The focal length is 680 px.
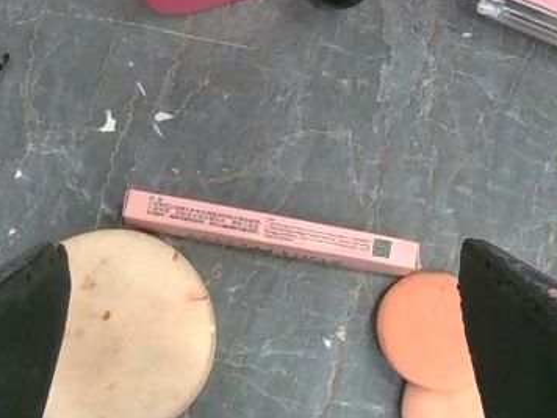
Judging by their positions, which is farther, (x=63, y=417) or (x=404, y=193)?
(x=404, y=193)

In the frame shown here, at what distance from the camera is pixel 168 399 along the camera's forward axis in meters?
0.282

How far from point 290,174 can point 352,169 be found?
3.0 cm

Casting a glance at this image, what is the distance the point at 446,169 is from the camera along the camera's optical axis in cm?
32.7

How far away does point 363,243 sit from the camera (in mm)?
296

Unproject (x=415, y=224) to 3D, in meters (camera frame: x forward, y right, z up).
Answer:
(0.321, 0.064, -0.007)

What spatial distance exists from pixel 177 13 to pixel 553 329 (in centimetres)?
26.3

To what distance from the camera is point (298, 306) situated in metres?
0.308

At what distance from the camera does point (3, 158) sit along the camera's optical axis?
0.305 m

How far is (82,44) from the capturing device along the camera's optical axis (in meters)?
0.318

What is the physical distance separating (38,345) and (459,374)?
212 mm

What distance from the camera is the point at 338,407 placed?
303 millimetres

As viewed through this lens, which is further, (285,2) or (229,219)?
(285,2)

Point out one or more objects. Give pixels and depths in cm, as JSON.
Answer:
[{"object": "pink stick", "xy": [269, 232], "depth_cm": 29.2}]

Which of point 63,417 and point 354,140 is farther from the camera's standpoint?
point 354,140

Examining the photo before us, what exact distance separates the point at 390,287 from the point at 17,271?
0.213 metres

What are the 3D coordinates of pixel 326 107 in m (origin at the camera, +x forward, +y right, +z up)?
(0.326, 0.023, 0.049)

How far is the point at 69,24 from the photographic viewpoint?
1.047 ft
